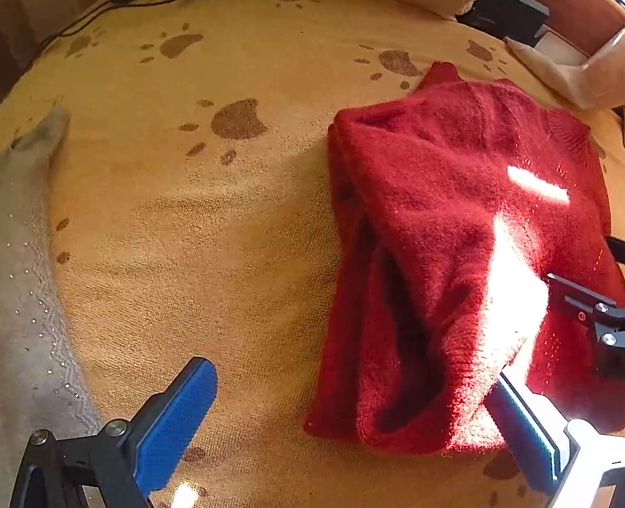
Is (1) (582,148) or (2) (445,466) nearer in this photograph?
(2) (445,466)

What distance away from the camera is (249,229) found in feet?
0.599

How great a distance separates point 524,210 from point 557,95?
293mm

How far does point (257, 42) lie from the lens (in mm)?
247

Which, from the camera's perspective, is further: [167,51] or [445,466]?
[167,51]

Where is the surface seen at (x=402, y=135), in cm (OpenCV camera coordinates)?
(4.8, -6.6, 16.2)

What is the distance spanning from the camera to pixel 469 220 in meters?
0.128

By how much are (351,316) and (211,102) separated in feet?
0.615

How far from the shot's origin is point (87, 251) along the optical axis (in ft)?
0.551

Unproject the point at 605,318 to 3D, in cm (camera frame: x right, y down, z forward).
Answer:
(14.2, 3.0, 10.5)

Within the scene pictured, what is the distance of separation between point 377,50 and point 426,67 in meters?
0.050

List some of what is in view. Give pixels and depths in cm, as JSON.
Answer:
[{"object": "yellow paw-print blanket", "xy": [218, 223], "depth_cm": 18.2}]

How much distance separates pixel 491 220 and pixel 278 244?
0.375 ft

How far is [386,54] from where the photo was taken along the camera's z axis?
256 millimetres

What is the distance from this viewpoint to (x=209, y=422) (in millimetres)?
143

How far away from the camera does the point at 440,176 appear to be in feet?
0.485

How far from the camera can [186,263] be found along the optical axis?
0.172 metres

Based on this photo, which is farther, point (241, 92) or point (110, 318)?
point (241, 92)
